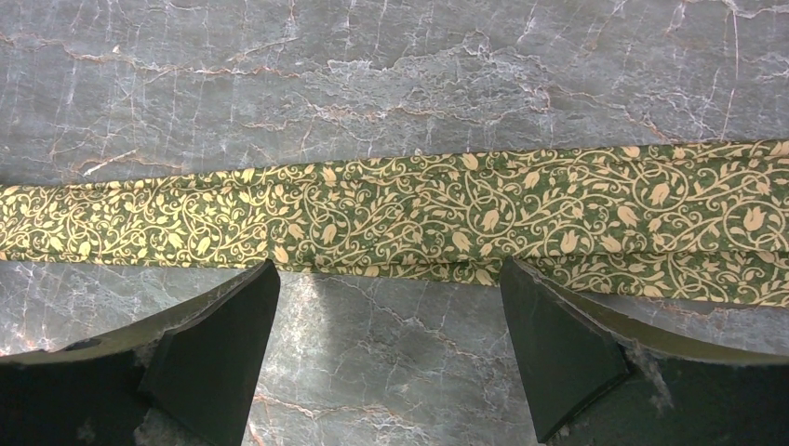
Along the approach axis only, how far from the fingertips to the olive-gold vine-print fabric necktie at (x=648, y=220)? Use mm. -> 7 mm
The olive-gold vine-print fabric necktie at (x=648, y=220) sideways from the fingers: how far? Use mm. -> 90 mm to the right
